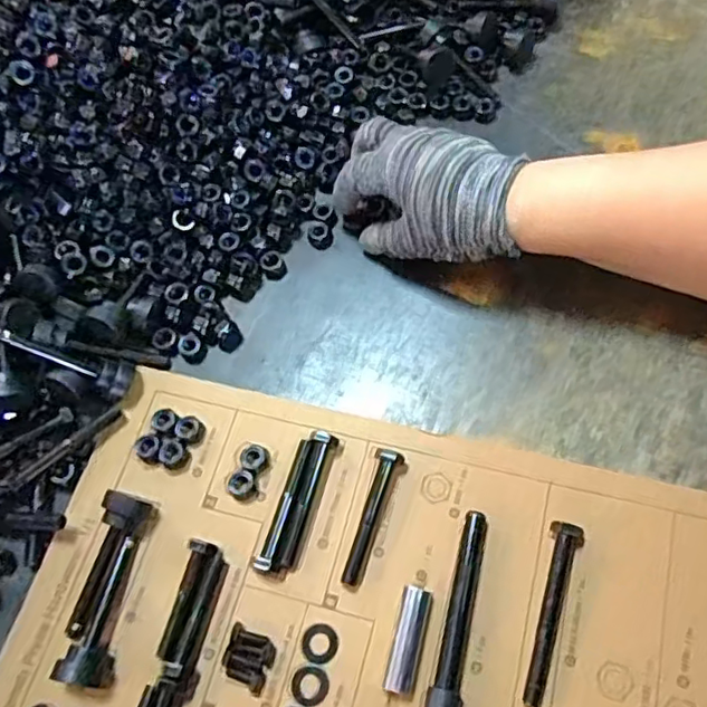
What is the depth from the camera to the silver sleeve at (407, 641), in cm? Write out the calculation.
Edges: (419, 585), (395, 698)
Physical span across the view ≈ 6.0 cm
Span in the image = √((419 − 395)² + (698 − 585)²) = 116 px
Focal length ≈ 670 px
Depth = focal length × physical span / span in the image = 670 × 6.0 / 116 = 34.7 cm
